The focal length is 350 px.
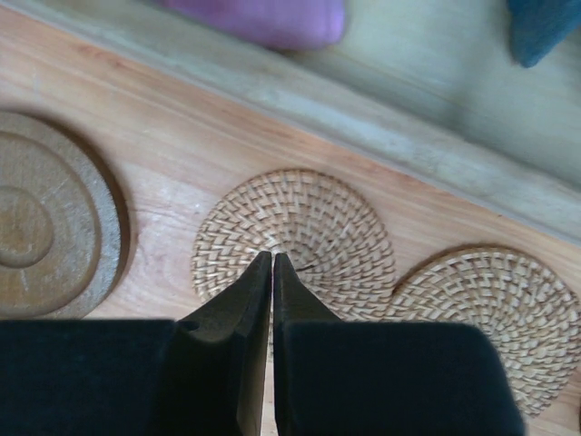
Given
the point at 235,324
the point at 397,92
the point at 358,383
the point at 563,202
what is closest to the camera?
the point at 358,383

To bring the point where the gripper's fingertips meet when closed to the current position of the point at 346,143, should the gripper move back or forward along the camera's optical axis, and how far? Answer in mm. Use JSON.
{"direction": "back", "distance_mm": 28}

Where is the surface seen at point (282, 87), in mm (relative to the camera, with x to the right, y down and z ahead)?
(-2, -41, 112)

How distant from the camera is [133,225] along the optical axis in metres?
0.175

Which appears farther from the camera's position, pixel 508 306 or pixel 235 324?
pixel 508 306

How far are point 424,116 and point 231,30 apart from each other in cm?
9.1

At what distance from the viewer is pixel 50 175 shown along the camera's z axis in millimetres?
163

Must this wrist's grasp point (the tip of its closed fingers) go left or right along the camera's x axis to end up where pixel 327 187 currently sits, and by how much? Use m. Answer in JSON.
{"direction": "right", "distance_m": 0.025}

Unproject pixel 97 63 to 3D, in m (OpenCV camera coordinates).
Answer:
(-0.087, -0.070, 0.160)

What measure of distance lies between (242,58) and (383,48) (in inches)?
2.94

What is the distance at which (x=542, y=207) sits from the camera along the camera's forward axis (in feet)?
0.391

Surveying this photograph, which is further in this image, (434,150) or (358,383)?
(434,150)

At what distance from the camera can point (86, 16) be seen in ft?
0.358

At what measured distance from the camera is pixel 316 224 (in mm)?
173

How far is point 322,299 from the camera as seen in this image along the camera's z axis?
0.178m

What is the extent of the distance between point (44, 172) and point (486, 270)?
21.8 centimetres

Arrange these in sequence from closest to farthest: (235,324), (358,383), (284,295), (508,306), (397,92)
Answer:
(358,383)
(235,324)
(284,295)
(397,92)
(508,306)

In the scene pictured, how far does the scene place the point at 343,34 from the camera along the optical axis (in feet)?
0.501

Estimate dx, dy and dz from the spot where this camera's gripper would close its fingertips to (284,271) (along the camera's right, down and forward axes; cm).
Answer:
(0.5, -0.1, -3.0)

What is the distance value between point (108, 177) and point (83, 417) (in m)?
0.157

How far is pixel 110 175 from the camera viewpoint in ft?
0.547

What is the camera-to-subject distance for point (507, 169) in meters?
0.116

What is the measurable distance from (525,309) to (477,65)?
0.123m

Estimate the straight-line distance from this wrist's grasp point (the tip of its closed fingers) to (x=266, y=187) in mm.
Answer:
39

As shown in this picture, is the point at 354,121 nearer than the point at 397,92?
Yes

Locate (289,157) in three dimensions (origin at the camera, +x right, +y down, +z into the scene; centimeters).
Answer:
(0.1, -2.8, 16.8)
